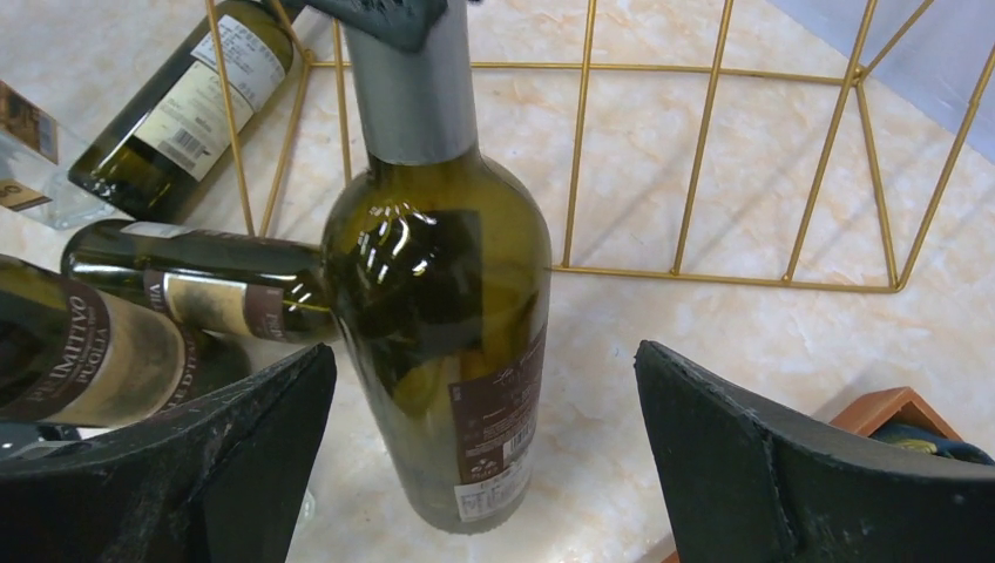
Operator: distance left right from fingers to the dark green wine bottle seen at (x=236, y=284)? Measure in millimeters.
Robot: left by 171
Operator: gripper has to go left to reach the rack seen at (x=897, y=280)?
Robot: no
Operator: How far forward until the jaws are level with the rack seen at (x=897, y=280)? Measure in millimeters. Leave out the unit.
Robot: 172
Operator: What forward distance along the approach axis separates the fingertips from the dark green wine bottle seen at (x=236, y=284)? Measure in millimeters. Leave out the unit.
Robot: 139
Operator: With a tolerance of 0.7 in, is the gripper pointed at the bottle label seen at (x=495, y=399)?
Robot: no
